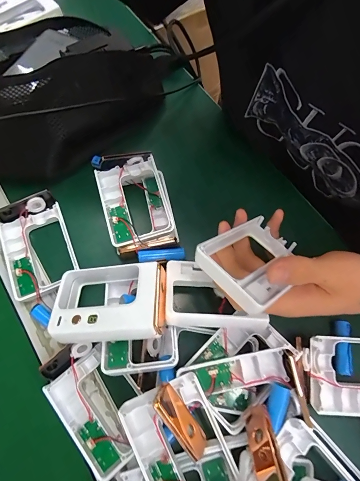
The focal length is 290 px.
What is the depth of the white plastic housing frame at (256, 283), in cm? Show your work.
Edge pixels: (198, 244), (264, 312)
Real span ≈ 7.8 cm
Span in the image = √((264 - 198)² + (312 - 244)²) = 95 px
Distance from the camera = focal length × real span / span in the image = 290 × 7.8 / 95 = 23.8 cm
